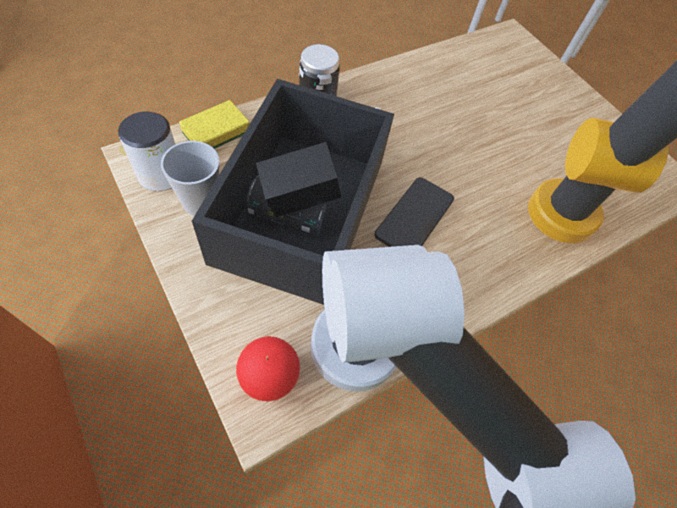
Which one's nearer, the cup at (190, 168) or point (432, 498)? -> cup at (190, 168)
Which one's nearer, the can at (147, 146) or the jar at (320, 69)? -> can
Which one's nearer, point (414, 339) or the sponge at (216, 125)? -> point (414, 339)
